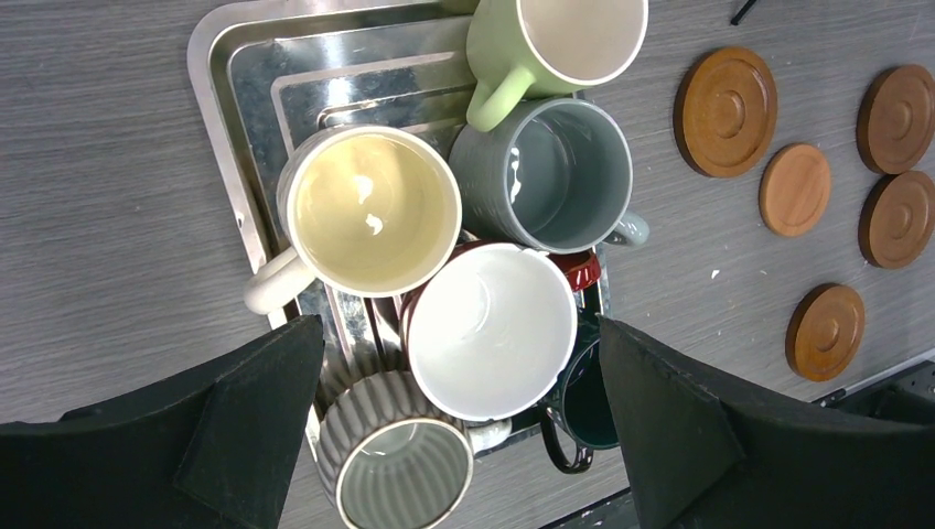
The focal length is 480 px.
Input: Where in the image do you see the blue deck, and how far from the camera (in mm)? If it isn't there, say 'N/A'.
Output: N/A
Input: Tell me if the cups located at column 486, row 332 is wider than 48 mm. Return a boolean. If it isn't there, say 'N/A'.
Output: true
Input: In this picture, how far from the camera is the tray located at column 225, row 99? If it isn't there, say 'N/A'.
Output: 287 mm
